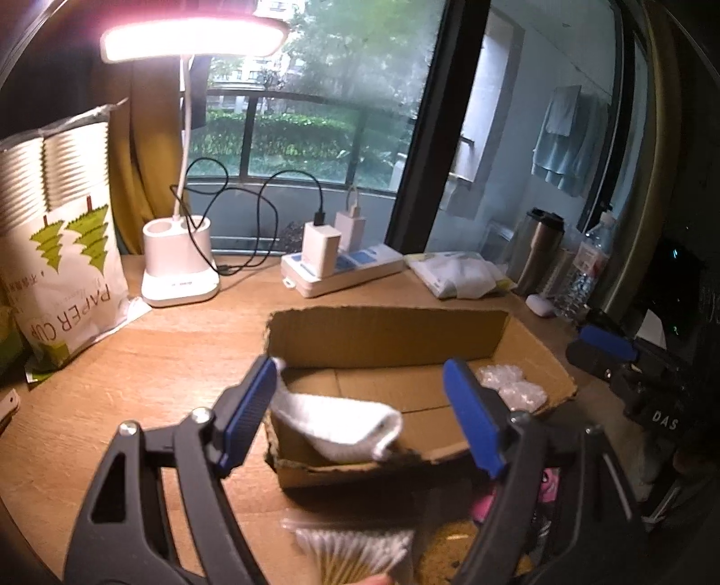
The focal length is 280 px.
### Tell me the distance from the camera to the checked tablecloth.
I can't answer that: there isn't a checked tablecloth in the photo.

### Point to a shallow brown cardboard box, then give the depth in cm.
(386, 330), 24.6 centimeters

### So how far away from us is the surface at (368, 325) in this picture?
roughly 23.9 centimeters

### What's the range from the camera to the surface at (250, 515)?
roughly 12.5 centimeters

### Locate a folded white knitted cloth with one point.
(341, 425)

